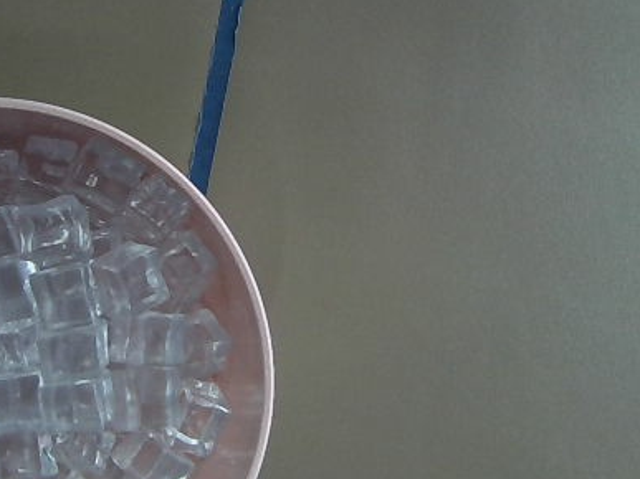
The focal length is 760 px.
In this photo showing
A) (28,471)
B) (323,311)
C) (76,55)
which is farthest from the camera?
(323,311)

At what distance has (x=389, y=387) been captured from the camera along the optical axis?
38.5 cm

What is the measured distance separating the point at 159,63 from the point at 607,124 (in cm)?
21.7

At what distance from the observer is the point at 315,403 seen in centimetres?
38.1

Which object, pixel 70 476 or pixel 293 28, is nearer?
pixel 70 476

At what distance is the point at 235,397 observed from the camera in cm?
32.1

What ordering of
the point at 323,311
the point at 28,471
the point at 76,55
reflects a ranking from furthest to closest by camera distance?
the point at 323,311 → the point at 76,55 → the point at 28,471

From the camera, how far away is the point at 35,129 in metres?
0.29

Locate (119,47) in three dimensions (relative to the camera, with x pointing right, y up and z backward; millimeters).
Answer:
(-94, 91, -349)

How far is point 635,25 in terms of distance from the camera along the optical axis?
1.229ft

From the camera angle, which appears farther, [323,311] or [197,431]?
[323,311]

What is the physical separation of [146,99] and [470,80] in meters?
0.15

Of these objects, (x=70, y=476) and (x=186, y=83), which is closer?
(x=70, y=476)

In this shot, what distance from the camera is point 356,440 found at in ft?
1.27

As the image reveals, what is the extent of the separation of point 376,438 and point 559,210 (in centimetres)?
14.2

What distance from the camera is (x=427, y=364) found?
385 millimetres

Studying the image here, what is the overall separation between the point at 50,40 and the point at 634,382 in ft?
1.08

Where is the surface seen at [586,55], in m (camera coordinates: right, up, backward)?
(0.127, 0.089, -0.374)

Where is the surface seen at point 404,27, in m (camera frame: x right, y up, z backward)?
(0.040, 0.101, -0.362)

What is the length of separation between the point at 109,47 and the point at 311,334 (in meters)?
0.17

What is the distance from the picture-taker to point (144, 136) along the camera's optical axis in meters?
0.35

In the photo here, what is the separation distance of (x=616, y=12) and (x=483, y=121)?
0.08 m

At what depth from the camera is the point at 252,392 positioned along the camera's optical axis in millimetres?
309
